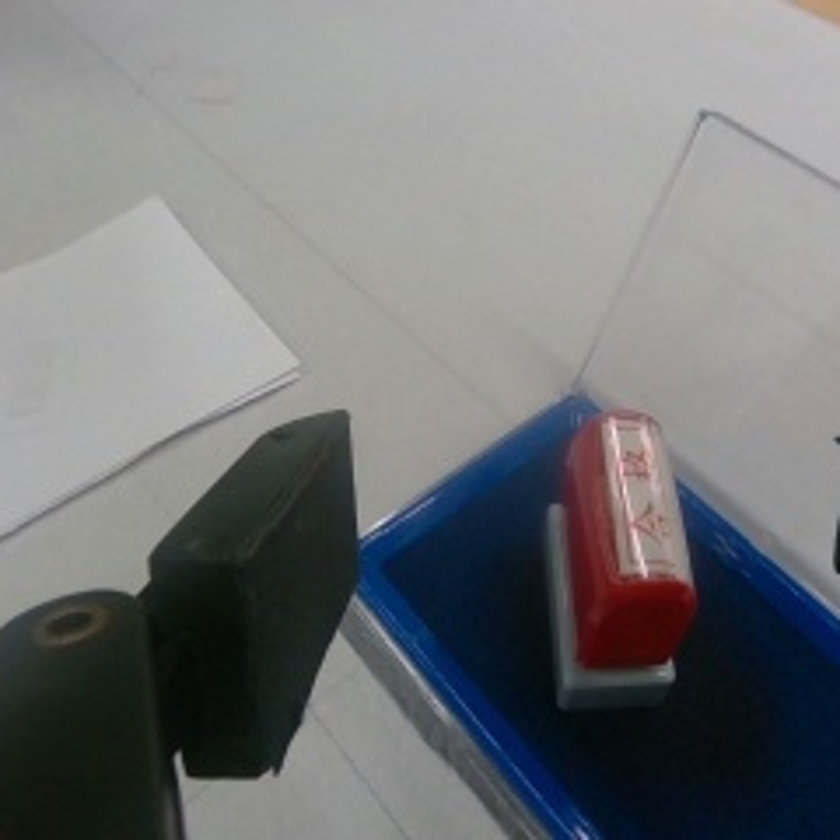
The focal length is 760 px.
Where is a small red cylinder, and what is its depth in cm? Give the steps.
Pixel: (628, 533)
Edges: (617, 411), (640, 665)
Apparent span = √((640 - 617)² + (665 - 411)²) = 255 px
Physical span ≈ 5.1 cm
Depth = focal length × physical span / apparent span = 760 × 5.1 / 255 = 15.2 cm
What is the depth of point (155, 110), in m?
0.322
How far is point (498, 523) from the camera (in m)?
0.192
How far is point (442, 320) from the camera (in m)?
0.254
